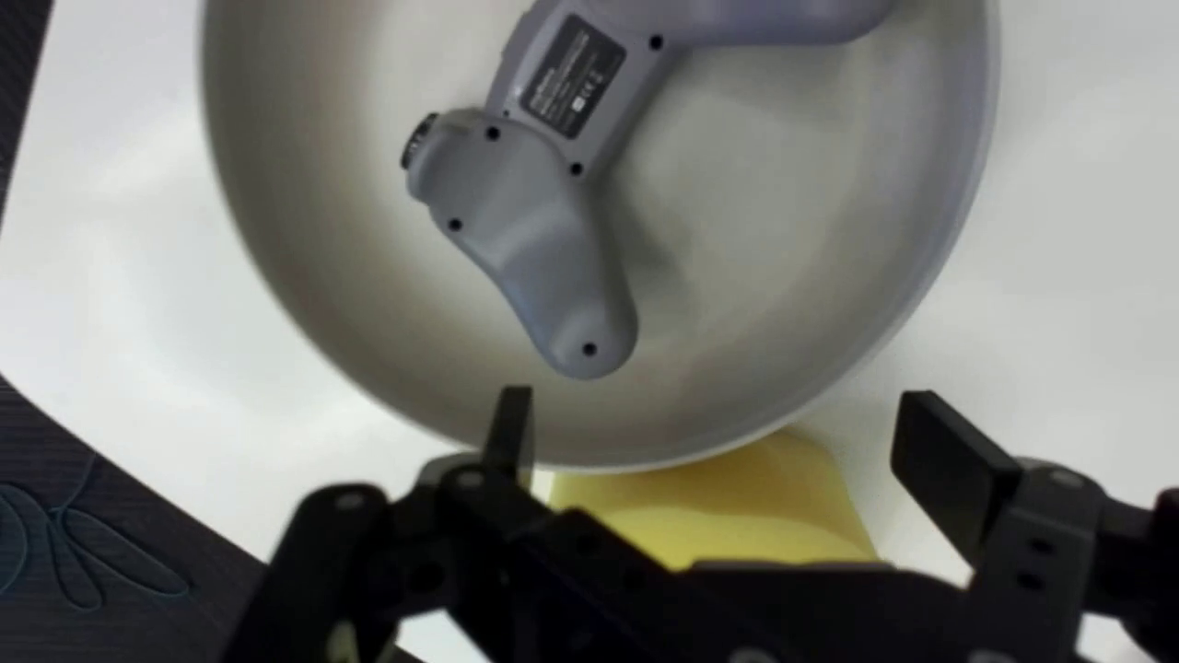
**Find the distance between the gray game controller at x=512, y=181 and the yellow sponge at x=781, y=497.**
~5.5 inches.

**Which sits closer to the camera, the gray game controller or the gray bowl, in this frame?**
The gray game controller.

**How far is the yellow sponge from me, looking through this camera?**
~9.2 inches.

